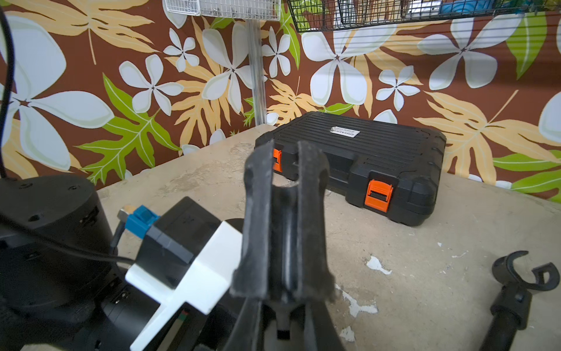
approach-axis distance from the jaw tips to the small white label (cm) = 41.4
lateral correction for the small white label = right
